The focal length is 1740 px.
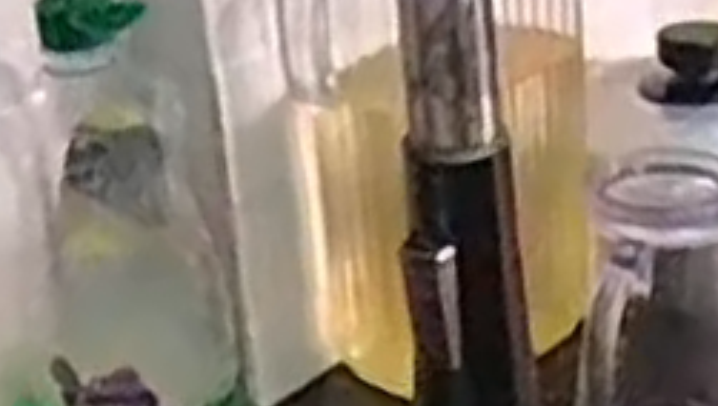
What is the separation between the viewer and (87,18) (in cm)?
66.8

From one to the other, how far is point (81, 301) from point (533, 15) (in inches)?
9.78

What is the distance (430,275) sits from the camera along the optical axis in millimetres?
448

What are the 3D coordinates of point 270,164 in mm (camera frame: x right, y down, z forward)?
(-40, -17, 790)

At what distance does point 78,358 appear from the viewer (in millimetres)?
746

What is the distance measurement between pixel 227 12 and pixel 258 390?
183 millimetres

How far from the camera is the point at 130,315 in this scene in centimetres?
74.2

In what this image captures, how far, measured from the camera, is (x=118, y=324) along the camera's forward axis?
743 mm

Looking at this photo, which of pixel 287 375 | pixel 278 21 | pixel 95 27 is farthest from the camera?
pixel 287 375

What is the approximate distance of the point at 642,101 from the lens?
87.4 centimetres

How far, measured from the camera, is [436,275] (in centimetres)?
44.5

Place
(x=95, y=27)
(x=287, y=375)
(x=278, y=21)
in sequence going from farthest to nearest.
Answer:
(x=287, y=375), (x=278, y=21), (x=95, y=27)

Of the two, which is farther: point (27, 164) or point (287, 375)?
point (287, 375)

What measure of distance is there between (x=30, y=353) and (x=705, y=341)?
0.289 m

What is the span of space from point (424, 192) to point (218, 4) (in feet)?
1.049

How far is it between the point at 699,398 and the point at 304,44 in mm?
227

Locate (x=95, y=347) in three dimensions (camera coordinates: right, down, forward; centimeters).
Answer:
(-11.3, 6.2, 74.5)

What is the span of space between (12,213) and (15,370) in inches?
2.65

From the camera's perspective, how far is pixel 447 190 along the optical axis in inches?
17.46

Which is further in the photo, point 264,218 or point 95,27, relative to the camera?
point 264,218

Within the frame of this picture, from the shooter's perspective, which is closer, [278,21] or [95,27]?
[95,27]

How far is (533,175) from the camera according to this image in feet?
2.619

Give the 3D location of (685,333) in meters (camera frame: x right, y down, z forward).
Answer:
(0.140, 0.056, 0.746)
